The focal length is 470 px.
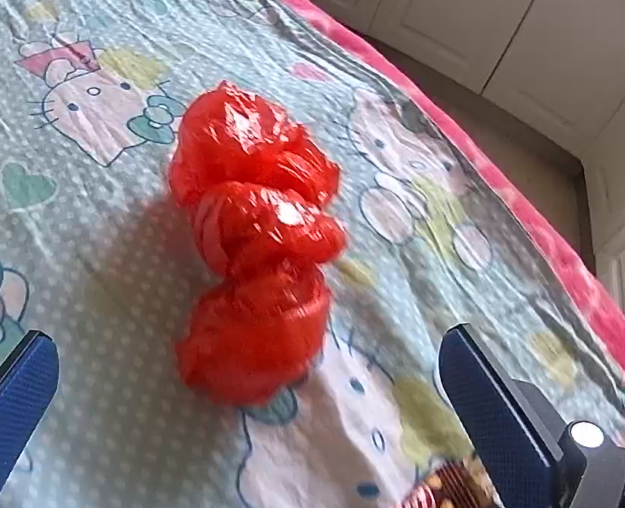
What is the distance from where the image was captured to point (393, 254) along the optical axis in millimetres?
224

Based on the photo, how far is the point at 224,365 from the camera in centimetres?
14.1

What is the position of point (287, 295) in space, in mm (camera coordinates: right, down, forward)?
(-8, 13, 145)

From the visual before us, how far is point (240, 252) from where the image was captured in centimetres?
14.6

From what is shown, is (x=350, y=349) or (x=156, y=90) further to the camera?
(x=156, y=90)

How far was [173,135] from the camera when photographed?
222mm

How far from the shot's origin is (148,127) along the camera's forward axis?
0.724 feet

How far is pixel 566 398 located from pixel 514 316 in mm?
54

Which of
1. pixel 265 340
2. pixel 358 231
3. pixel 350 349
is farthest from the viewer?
pixel 358 231

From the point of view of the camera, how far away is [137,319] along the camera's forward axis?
0.165 m

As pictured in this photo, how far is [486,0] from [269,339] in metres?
1.362

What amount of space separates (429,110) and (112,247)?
9.65 inches

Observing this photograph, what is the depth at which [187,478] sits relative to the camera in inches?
5.51

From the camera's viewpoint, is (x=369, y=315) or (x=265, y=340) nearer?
(x=265, y=340)

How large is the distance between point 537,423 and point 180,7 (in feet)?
1.109

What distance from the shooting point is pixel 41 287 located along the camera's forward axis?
15.7 cm

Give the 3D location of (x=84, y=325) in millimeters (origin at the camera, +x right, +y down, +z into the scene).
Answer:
(-82, 28, 156)
